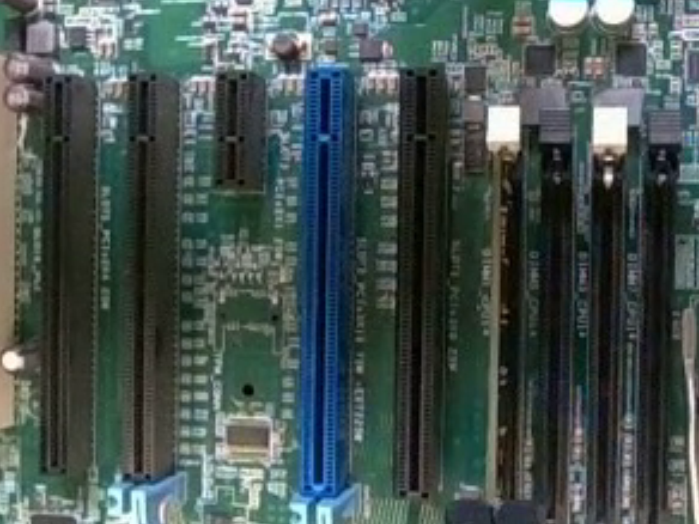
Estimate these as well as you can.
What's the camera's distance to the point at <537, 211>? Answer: 19.4 cm
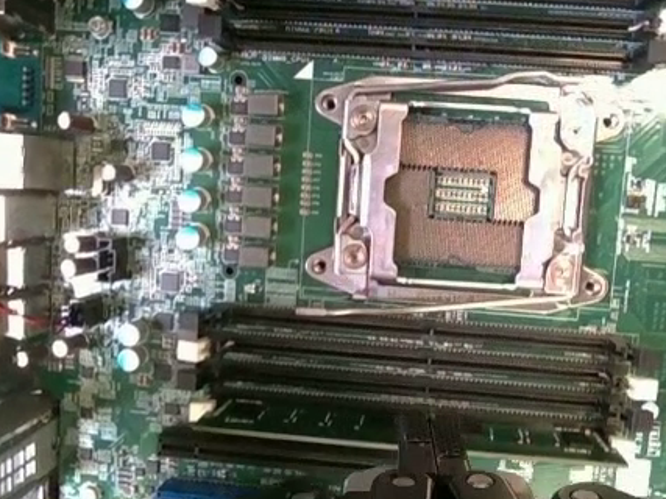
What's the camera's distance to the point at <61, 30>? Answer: 22.3 cm
